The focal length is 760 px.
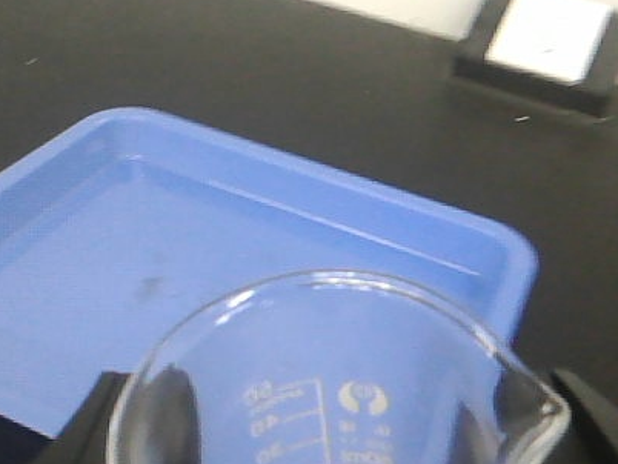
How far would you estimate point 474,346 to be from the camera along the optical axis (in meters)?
0.116

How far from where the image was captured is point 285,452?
0.424 ft

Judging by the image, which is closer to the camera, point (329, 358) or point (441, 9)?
point (329, 358)

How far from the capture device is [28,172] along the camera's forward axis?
0.486 metres

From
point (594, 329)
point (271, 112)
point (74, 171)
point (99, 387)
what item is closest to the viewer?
point (99, 387)

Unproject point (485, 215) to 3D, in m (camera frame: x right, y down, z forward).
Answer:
(0.128, -0.012, 0.546)

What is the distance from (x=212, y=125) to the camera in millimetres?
607

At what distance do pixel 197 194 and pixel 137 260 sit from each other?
0.251 ft

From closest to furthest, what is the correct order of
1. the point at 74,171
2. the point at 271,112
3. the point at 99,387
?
the point at 99,387 < the point at 74,171 < the point at 271,112

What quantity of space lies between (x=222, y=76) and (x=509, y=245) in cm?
32.4

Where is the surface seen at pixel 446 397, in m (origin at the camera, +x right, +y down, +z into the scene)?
(0.022, 0.026, 0.120)

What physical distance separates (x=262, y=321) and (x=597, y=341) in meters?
0.380

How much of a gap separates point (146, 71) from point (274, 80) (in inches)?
4.40

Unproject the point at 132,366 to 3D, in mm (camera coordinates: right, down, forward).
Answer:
(-93, 71, 406)

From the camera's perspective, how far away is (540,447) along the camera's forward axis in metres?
0.094

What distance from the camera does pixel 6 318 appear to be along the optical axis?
425 mm

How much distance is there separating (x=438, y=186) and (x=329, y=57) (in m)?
0.223

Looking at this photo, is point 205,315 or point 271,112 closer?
point 205,315

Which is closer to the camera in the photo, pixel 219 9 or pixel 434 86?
pixel 434 86

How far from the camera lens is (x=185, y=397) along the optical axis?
0.378 ft

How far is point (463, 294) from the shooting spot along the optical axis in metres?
0.477

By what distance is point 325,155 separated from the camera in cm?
58.7

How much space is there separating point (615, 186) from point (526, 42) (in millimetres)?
183
